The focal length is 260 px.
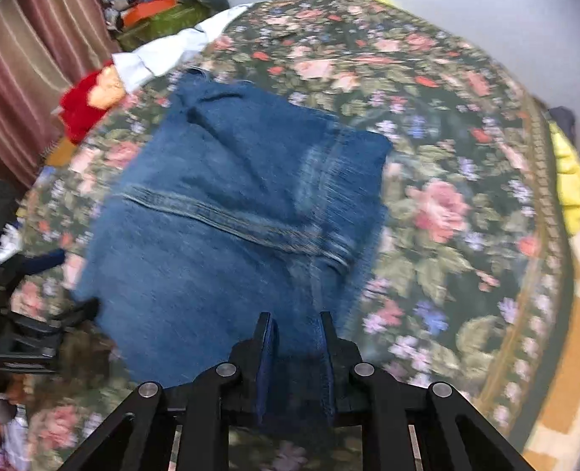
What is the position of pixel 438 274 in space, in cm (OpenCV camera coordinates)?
(10.8, 2.7, 16.5)

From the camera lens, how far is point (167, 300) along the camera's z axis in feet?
0.42

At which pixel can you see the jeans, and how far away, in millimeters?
[230, 221], 145 millimeters

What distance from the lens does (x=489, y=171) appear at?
189 millimetres

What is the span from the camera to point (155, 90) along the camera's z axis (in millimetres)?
370

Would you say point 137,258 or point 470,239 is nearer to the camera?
point 137,258

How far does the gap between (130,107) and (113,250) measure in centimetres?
37.7

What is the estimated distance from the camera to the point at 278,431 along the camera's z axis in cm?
11.2

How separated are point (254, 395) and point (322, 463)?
93 millimetres

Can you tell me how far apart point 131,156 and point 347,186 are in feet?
1.09

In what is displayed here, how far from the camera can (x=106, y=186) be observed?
295 mm

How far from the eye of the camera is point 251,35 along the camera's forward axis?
43.2cm

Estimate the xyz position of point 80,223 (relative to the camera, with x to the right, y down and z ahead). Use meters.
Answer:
(-0.288, -0.022, 0.271)

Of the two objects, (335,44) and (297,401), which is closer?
(297,401)

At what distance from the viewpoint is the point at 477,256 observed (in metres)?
0.17

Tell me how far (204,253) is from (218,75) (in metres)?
0.36

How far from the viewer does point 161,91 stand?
1.208 feet

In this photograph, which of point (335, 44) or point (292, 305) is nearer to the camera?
point (292, 305)
